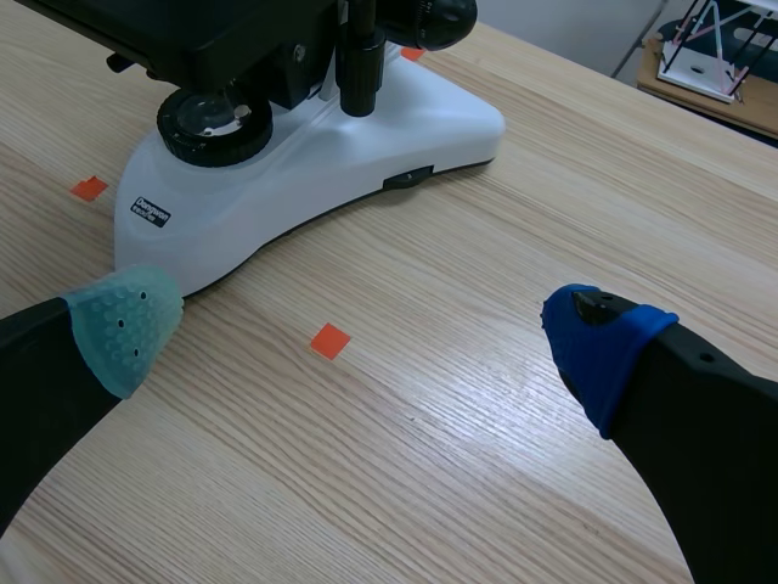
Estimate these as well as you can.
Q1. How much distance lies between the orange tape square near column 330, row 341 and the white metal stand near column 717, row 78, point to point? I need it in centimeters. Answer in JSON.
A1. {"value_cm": 108.4}

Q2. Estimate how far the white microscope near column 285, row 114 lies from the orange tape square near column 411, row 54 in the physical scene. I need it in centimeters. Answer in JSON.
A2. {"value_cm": 22.3}

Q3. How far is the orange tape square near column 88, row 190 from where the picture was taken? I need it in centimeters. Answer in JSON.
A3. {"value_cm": 34.1}

